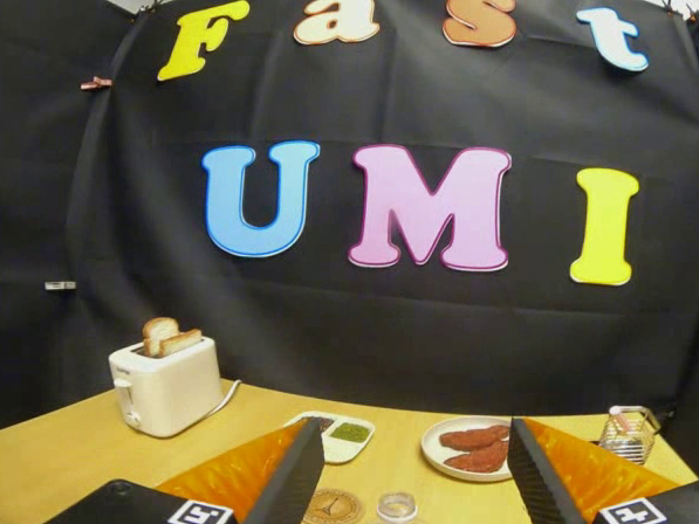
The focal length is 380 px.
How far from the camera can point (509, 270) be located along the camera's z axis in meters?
0.75

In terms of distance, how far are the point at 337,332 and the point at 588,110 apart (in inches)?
32.70

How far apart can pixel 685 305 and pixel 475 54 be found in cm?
87.1

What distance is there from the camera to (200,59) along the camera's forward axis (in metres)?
0.94

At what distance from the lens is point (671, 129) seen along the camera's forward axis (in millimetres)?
641

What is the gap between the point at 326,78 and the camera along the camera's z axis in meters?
0.84

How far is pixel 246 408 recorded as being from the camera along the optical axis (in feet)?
2.29

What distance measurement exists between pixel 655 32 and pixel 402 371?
1.28 m

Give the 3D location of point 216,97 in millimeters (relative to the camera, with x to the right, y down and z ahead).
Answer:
(-386, -506, 919)

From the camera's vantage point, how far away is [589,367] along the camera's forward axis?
0.71 meters

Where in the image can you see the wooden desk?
(52, 457)

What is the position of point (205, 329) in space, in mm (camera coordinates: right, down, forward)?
(-375, 191, 924)

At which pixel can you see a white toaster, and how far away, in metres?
(166, 384), 0.563 metres

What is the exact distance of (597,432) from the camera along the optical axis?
524 millimetres

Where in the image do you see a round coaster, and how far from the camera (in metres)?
(333,508), 0.383 metres

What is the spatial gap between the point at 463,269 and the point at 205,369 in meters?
0.57

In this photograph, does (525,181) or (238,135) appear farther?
(238,135)

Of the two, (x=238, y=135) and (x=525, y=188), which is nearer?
(x=525, y=188)

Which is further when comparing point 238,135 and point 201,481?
point 238,135

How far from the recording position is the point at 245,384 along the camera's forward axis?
82.8 cm
